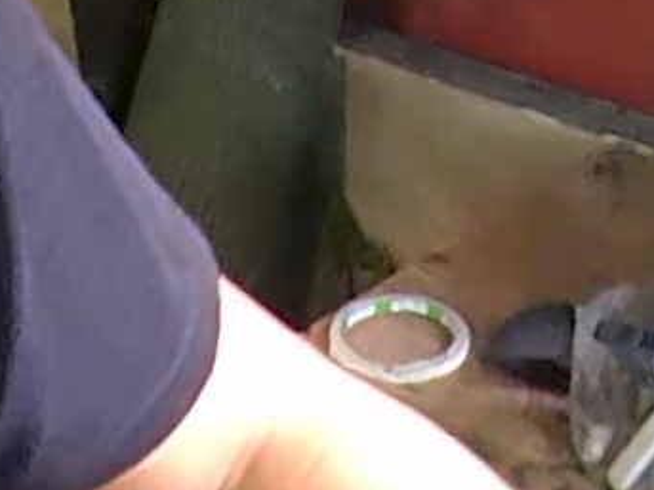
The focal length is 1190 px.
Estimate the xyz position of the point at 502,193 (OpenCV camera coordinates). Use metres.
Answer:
(0.171, -0.050, 1.154)

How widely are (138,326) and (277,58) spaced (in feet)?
3.19

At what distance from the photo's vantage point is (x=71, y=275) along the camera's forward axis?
0.29 m

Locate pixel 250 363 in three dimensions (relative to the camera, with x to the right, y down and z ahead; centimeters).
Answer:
(-2.4, 3.8, 38.4)

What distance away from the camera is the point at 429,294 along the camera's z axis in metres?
0.89

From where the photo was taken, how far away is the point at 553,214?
111.5 cm

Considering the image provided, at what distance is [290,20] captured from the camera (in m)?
1.24

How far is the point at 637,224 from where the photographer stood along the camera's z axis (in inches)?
41.63

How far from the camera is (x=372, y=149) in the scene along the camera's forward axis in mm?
1263

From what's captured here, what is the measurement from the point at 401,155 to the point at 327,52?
0.13 metres

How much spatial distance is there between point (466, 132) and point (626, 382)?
58.0 cm

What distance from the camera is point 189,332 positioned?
341 millimetres

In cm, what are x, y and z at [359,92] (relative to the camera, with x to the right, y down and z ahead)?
(3.6, -16.4, 128.0)

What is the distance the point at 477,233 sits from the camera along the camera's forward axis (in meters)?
1.16

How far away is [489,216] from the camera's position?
1154mm

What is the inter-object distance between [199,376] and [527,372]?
0.50m

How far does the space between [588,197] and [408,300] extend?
29.6cm
